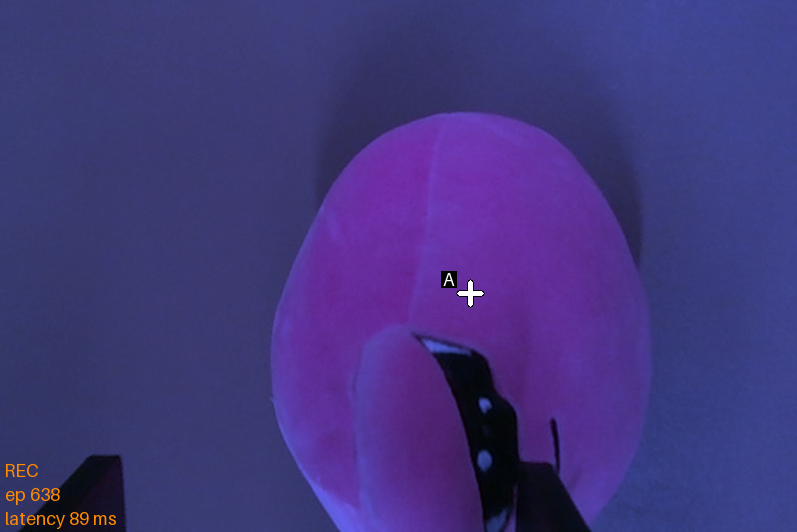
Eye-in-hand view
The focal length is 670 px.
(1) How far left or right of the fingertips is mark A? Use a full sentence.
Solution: Taken left-right from the claw, mark A is located 4.3 cm to the right.
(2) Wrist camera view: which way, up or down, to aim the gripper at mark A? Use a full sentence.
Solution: To face mark A head-on, the arm should shift in its camera frame up.
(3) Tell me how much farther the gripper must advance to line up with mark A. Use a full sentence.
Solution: Ignoring sideways offset, mark A is ahead of the fingertips along the gripper's pointing direction by 4.0 cm.
